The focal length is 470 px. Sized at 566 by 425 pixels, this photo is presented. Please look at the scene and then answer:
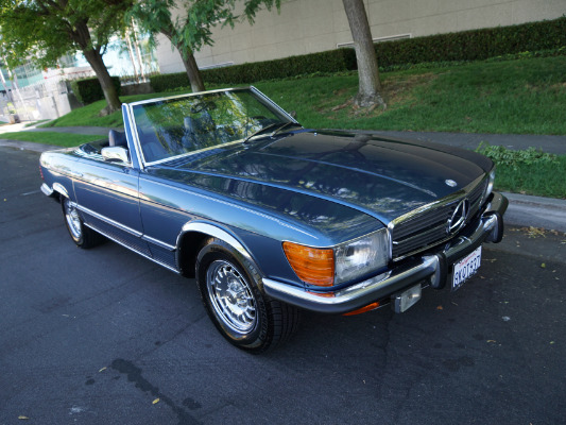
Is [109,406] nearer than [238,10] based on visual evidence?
Yes

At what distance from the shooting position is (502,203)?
352cm

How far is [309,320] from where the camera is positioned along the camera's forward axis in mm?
3426

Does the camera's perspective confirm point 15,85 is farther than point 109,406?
Yes

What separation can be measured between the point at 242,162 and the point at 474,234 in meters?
1.70

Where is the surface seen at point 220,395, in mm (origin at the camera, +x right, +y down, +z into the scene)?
(-369, 1082, 2770)

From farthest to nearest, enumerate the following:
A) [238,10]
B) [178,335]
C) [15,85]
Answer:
[15,85], [238,10], [178,335]

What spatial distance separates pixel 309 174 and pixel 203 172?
83 cm

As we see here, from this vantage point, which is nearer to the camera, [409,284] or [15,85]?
[409,284]

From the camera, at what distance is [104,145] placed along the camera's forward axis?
5240 mm

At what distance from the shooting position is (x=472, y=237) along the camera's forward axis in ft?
9.72

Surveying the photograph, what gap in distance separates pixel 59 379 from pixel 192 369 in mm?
890

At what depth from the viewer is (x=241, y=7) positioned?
2032cm

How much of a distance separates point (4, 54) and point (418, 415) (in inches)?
780

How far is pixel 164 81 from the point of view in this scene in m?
24.6

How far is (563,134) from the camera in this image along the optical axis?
723 cm

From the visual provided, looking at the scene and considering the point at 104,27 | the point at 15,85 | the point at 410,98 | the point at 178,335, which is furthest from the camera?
the point at 15,85

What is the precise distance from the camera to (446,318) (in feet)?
10.7

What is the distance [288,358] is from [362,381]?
21.2 inches

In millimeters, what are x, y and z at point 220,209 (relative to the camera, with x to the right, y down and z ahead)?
(-390, -17, 2927)

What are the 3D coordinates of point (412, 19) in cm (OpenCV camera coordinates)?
(436, -648, 1563)

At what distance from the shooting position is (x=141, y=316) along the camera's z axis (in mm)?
3840

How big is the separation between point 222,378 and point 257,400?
330mm
